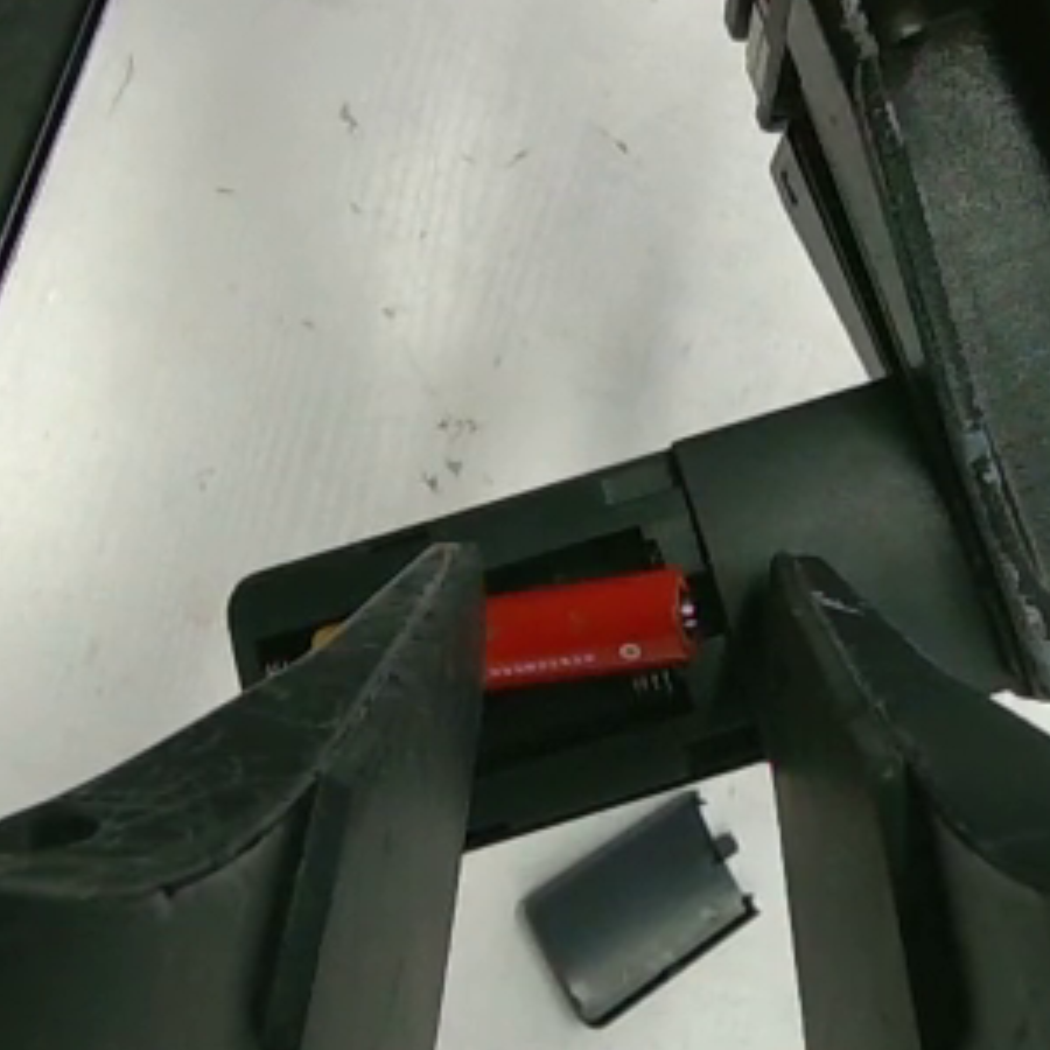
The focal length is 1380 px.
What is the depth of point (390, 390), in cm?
36.3
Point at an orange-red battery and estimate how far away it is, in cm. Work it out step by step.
Position in the image: (586, 628)
Edge pixels: (582, 583), (596, 676)
Apparent size = √((596 - 582)² + (676 - 583)²) = 94 px
True size ≈ 1.0 cm
Depth = focal length · true size / apparent size = 1380 · 1.0 / 94 = 14.7 cm
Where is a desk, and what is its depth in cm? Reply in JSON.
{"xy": [516, 110], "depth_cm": 39.0}
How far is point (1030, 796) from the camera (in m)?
0.082
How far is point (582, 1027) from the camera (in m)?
0.356
